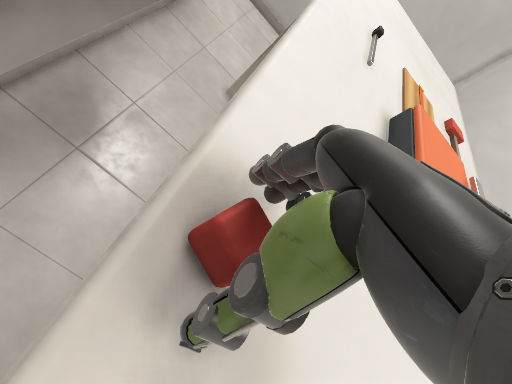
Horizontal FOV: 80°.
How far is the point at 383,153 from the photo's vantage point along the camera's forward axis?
0.317 feet

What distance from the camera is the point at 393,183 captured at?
8.1 centimetres

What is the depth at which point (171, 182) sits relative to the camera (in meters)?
0.20

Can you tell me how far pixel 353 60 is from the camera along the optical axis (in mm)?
524

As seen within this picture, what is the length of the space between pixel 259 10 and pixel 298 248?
2362mm

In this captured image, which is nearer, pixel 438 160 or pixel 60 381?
pixel 60 381

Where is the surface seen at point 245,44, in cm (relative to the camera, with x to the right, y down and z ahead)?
(-6.3, -87.9, 182.0)

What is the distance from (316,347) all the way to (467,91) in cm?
217.0

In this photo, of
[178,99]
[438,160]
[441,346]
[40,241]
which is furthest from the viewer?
[178,99]

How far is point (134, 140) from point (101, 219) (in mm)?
319

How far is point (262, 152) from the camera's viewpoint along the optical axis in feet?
0.87

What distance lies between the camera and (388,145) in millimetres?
105

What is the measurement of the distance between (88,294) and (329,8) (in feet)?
1.93

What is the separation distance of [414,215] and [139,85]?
1297 mm

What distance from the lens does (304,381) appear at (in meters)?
0.20

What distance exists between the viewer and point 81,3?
1.09 meters

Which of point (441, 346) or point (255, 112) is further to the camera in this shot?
point (255, 112)

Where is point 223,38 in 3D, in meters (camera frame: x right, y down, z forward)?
(-0.180, -0.850, 1.693)

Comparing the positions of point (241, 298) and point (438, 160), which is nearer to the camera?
point (241, 298)

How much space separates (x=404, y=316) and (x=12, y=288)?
0.92 metres

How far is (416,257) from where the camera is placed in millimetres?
64

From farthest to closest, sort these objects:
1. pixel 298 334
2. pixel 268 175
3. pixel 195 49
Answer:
1. pixel 195 49
2. pixel 298 334
3. pixel 268 175

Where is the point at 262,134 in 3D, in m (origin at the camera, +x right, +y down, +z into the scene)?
(0.006, -0.052, 0.276)
